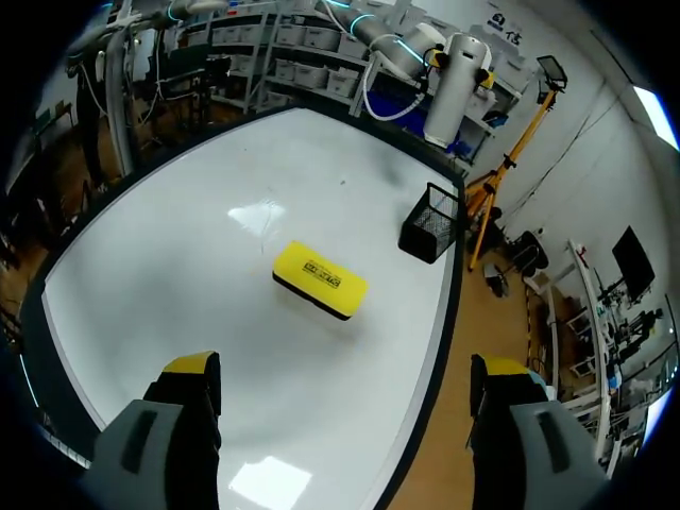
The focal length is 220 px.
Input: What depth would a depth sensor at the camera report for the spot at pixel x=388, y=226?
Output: 0.385 metres
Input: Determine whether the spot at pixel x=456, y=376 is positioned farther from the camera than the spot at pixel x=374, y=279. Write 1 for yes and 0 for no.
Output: 1
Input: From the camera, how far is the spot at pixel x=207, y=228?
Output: 0.272 metres
